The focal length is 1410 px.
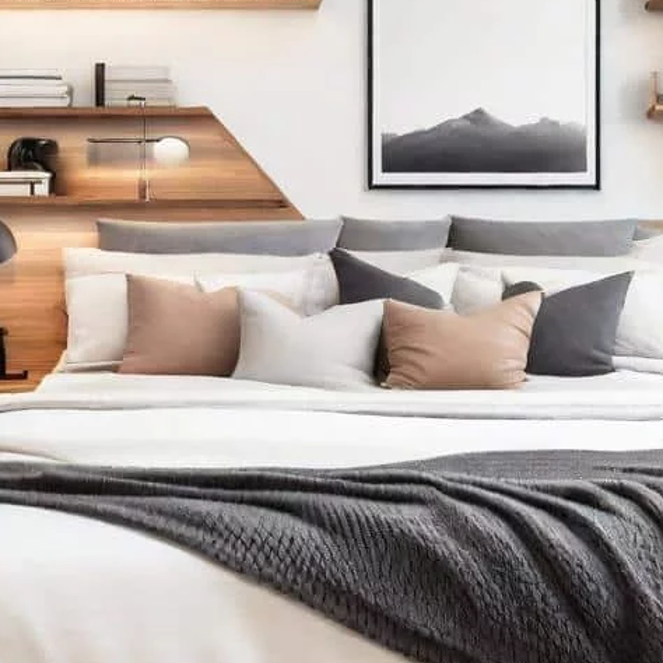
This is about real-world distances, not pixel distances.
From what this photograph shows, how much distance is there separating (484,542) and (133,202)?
7.74 feet

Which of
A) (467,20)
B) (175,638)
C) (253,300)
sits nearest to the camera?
(175,638)

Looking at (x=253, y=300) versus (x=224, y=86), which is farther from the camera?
(x=224, y=86)

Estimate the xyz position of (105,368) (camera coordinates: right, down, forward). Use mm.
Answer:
(-657, 105, 4144)

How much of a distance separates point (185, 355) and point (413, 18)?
1.44 meters

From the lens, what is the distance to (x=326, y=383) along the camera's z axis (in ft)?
12.2

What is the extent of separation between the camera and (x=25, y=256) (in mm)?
4672

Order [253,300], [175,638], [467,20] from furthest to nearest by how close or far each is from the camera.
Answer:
[467,20] → [253,300] → [175,638]

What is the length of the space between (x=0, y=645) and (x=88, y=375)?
5.30 ft

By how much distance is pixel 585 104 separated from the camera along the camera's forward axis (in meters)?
4.58

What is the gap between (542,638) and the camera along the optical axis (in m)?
2.46

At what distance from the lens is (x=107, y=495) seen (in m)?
2.65

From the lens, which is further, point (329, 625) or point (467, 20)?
point (467, 20)

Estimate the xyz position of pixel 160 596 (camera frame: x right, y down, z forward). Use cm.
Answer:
(-29, 45, 246)

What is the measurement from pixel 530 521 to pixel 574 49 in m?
2.44

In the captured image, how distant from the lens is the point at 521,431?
3.14 m

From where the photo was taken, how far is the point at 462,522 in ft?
8.33

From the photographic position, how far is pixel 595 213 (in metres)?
4.63

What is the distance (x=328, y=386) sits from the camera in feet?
12.2

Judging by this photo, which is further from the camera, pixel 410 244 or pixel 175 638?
pixel 410 244

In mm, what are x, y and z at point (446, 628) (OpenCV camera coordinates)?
(196, 500, 2458)

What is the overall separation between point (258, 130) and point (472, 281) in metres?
0.96

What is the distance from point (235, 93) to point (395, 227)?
705 millimetres
